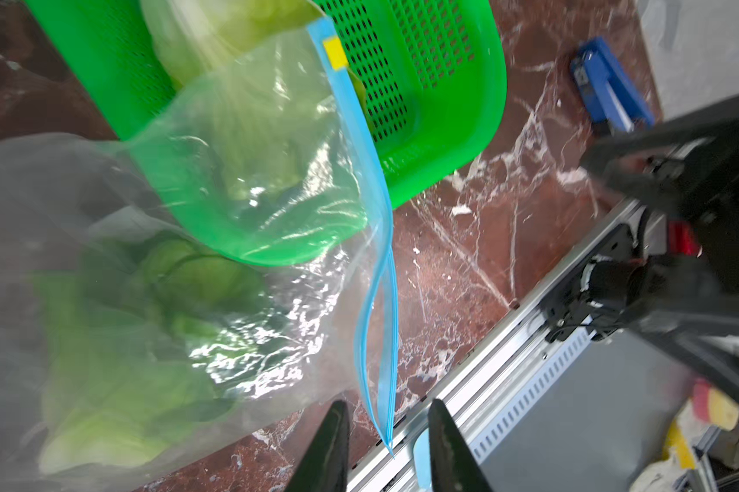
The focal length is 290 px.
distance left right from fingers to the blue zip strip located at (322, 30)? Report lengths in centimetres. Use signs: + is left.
3.7
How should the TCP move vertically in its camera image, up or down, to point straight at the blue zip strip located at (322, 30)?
up
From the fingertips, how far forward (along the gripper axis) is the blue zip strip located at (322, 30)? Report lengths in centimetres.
13.0
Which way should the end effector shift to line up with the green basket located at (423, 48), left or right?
right
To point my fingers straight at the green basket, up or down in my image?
up
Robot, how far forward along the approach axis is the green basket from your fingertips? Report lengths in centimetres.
26.8
